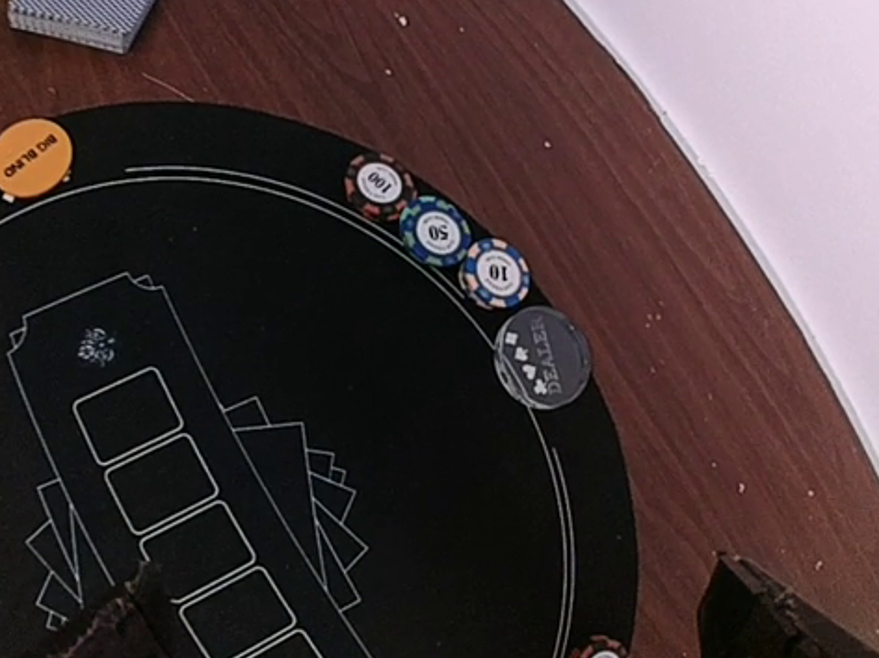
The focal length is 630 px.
the orange Big Blind button at (30, 157) side relative to gripper (left/right): Left.
the orange Big Blind button at (30, 157) depth from viewpoint: 0.287 m.
Image up/down needed from the tool axis for the orange Big Blind button at (30, 157): Up.
